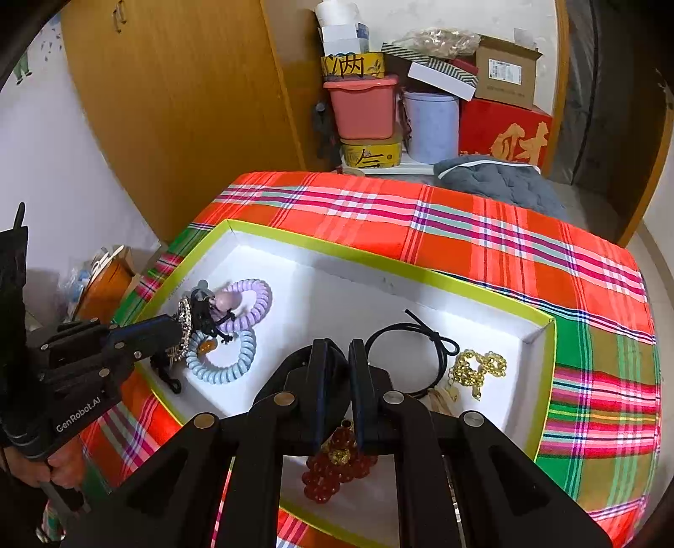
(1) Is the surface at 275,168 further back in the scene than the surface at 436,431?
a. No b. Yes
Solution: b
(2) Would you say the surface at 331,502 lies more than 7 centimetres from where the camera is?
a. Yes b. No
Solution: a
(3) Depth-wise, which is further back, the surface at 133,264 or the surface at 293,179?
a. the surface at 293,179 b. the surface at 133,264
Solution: b
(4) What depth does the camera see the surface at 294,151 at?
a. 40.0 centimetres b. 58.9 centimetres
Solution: b
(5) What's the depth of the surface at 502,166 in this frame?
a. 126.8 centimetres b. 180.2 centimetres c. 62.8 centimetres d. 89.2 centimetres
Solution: c
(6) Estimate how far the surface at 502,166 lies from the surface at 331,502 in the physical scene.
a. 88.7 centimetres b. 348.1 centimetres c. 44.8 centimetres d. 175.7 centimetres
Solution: a
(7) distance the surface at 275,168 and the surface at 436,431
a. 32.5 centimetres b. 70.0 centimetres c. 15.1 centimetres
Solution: b
